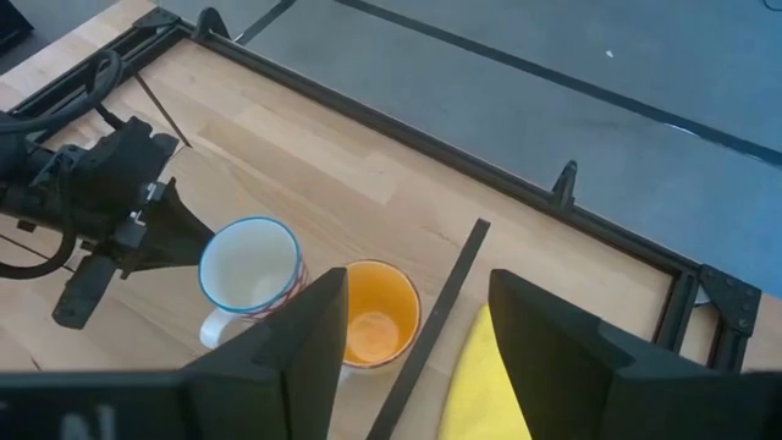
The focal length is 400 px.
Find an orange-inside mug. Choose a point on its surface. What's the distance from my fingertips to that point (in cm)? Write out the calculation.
Where the fingertips would meet: pixel (429, 288), depth ≈ 10.9 cm
Orange-inside mug: pixel (384, 300), depth ≈ 37.2 cm
Ahead = object depth - fingertip depth = 37.2 - 10.9 = 26.3 cm
Right of the fingertips ≈ -1.7 cm
Down from the fingertips ≈ 5.5 cm
Total distance = √(ahead² + right² + down²) = √(26.3² + (-1.7)² + 5.5²) = 26.9 cm
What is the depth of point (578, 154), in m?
1.631
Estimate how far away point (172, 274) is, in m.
0.437
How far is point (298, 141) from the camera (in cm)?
58.5
